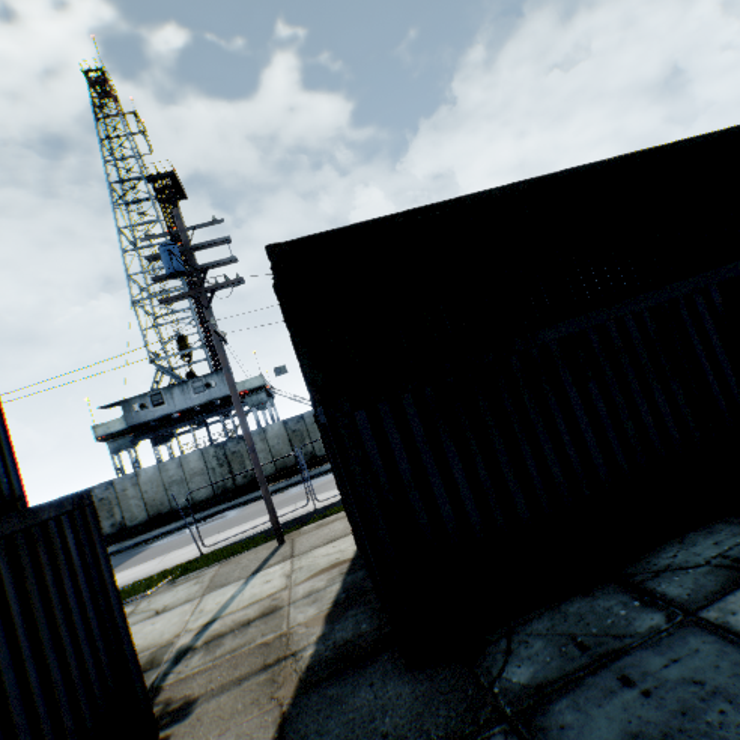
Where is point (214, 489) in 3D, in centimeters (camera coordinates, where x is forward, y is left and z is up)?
(2920, 896, -693)

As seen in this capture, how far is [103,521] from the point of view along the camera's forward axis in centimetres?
2826

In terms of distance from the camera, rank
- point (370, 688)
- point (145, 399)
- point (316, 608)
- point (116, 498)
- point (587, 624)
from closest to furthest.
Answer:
point (587, 624)
point (370, 688)
point (316, 608)
point (116, 498)
point (145, 399)

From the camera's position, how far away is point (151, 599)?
12.8 m

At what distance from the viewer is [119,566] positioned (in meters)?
21.3

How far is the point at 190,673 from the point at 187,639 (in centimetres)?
155

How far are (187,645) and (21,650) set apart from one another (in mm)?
4895

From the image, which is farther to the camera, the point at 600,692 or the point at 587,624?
the point at 587,624

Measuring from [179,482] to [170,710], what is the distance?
24.0 meters

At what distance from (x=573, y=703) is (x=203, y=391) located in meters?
31.9

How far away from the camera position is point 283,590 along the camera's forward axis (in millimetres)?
9624

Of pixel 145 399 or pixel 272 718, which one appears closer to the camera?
pixel 272 718

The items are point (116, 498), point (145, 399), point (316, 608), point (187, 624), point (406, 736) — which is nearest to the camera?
point (406, 736)

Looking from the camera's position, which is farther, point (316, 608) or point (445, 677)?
point (316, 608)

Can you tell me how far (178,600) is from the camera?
460 inches

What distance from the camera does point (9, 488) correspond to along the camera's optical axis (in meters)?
7.39

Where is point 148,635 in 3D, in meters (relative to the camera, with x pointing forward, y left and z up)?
(10.00, 4.28, -5.16)

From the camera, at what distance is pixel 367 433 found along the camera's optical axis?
222 inches

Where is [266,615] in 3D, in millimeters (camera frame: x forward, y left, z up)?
(8618, 1722, -4191)

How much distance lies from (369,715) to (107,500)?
27.9 m

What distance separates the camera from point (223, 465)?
29.4m

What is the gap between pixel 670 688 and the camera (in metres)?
3.77

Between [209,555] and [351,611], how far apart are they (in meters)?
9.37
